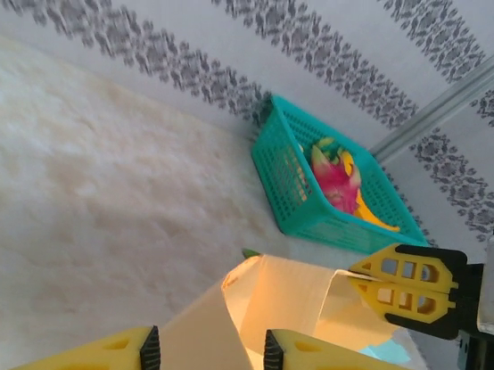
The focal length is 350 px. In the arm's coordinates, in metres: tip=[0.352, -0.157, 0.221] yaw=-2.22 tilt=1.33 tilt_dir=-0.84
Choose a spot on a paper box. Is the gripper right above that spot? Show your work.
Paper box: pixel (287, 293)
Going straight down, the gripper lands: below the picture
Error right in the picture: about 0.058 m
Error up in the picture: about 0.051 m
Picture right, in the arm's axes = (cos(yaw), sin(yaw)) = (cos(-2.22), sin(-2.22)) = (-0.605, -0.797)
Picture up, in the arm's axes = (-sin(yaw), cos(yaw)) = (0.797, -0.605)
Move = error right * picture right + error up * picture up = 0.058 * (-0.605, -0.797) + 0.051 * (0.797, -0.605) = (0.006, -0.077) m
Goal = tip + move = (0.352, -0.157) + (0.006, -0.077) = (0.358, -0.234) m
Distance to move = sqrt(0.006^2 + (-0.077)^2) = 0.077 m
Lined up (within 0.02 m)? 0.077 >= 0.02, so no
